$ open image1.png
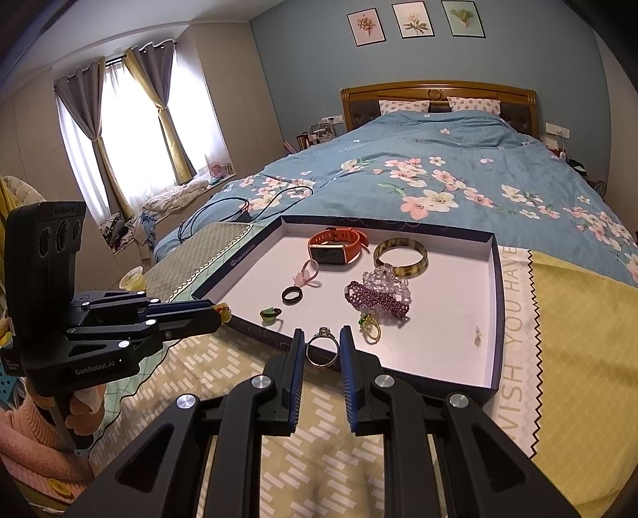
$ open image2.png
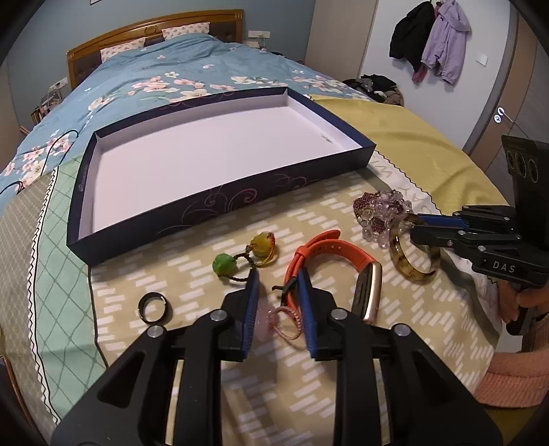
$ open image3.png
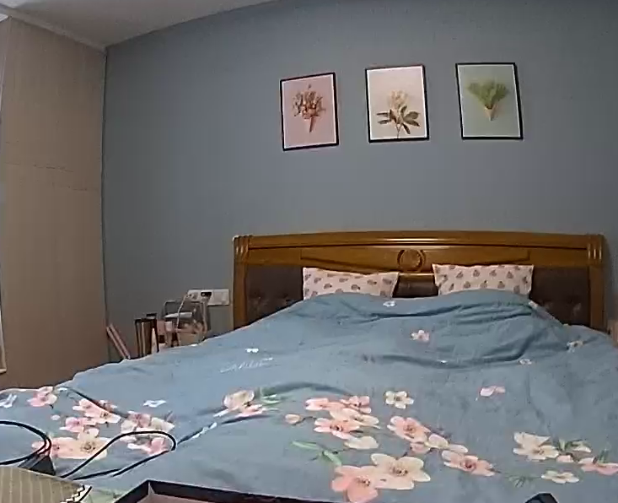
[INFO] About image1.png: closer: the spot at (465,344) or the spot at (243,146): The spot at (465,344).
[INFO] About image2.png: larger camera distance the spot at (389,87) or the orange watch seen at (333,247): The spot at (389,87).
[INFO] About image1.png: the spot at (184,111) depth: 1.86 m.
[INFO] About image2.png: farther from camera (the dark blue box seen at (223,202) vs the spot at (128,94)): The spot at (128,94).
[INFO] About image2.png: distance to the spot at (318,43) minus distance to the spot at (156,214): 1.64 m.
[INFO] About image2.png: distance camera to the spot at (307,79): 0.78 m.
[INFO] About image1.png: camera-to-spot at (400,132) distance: 1.22 m.
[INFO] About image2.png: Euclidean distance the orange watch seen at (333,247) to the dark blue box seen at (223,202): 0.09 m.
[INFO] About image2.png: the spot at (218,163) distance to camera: 0.20 m.
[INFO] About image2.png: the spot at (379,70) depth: 1.35 m.
